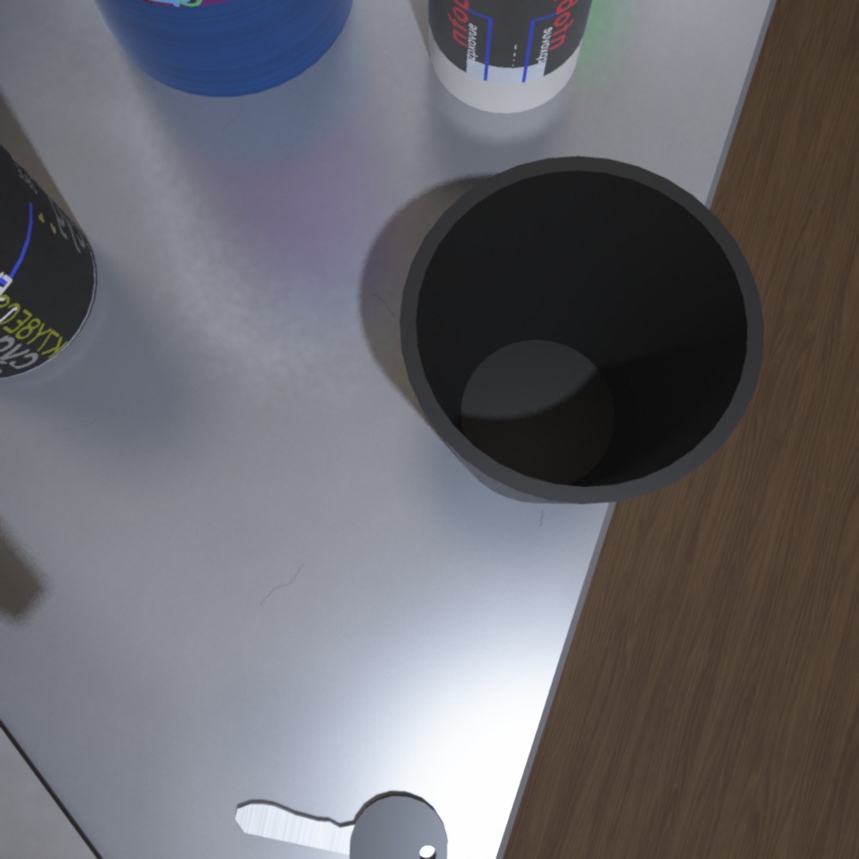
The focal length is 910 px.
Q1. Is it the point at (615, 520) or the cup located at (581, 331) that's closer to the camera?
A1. The cup located at (581, 331) is nearer.

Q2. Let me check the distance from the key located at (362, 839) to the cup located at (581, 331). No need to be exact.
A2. Looks like 5 in.

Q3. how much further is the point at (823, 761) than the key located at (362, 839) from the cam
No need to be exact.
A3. Approximately 26 in.

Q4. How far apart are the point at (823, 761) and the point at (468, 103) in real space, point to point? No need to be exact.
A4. Close to 33 in.

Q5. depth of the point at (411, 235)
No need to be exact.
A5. Roughly 10 in.

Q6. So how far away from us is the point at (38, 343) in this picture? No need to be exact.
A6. About 9 in.

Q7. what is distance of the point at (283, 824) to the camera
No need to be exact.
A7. Around 9 in.

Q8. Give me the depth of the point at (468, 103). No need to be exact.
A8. Close to 10 in.

